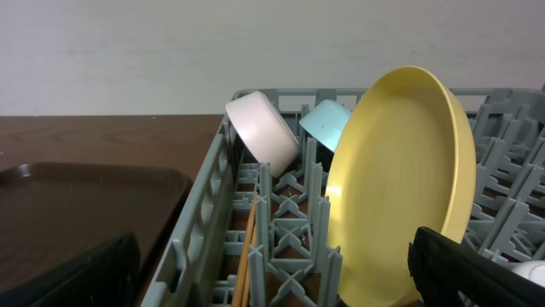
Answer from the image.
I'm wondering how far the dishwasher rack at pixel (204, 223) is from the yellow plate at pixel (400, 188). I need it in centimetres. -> 16.7 centimetres
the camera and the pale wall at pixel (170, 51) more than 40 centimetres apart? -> Yes
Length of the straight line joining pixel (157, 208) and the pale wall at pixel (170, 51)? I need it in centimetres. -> 33.6 centimetres
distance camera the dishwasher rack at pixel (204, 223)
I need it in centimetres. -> 24.3 centimetres
